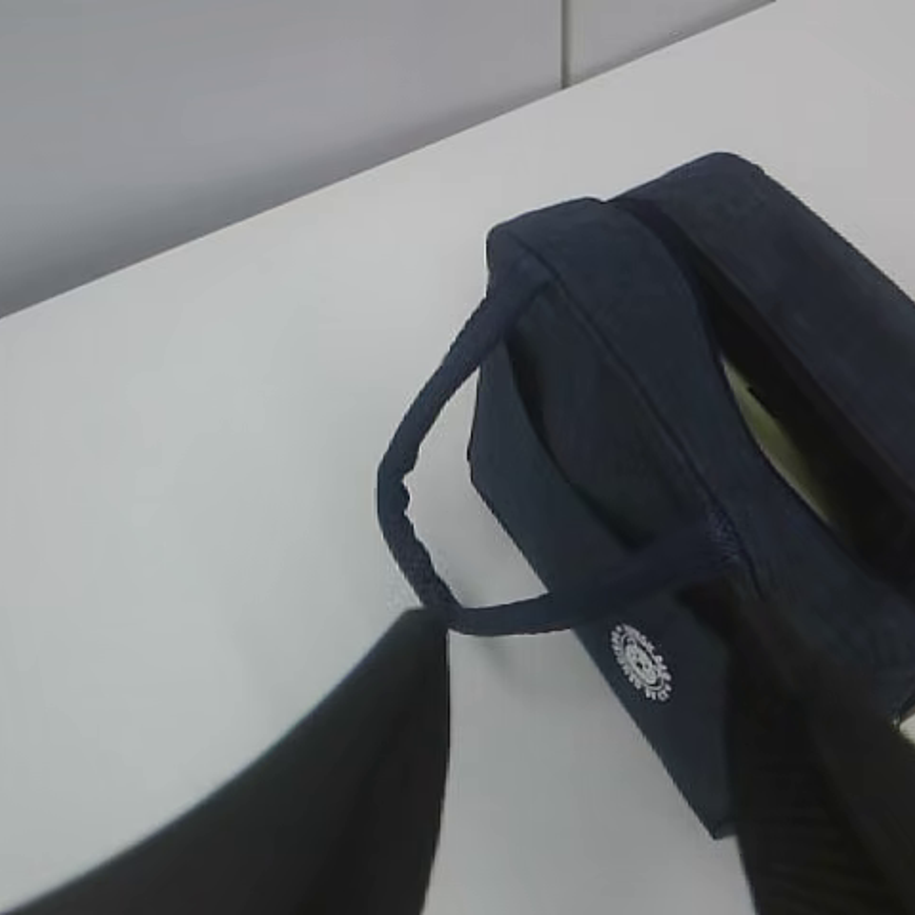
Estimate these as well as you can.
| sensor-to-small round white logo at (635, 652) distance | 36.8 centimeters |
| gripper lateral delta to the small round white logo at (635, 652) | right: 2.2 centimeters |
